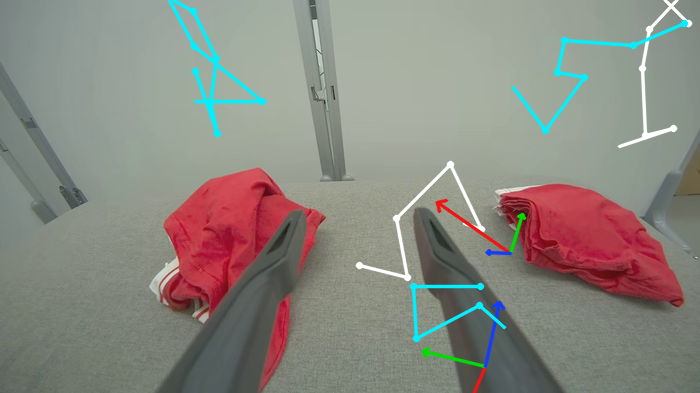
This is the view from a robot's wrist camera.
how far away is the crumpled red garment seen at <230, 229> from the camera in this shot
Around 26.3 cm.

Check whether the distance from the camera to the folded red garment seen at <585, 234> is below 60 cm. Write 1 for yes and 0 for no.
1

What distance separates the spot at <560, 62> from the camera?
That's 61.8 cm.

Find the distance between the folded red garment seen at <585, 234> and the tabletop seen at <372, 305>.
roughly 23.6 cm

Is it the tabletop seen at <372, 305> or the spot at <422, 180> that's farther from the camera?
The spot at <422, 180> is deeper.

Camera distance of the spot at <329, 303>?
It's 28.0 cm away.

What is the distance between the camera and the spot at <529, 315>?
25.1 cm or so.

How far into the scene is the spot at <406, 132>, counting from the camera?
About 74.6 cm from the camera.

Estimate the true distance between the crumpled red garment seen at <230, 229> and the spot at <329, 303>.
Looks like 12.5 cm.

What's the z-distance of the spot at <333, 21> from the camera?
63.3 cm.

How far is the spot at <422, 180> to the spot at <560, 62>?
It comes to 47.1 cm.

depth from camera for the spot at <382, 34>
It's 63.4 cm away.

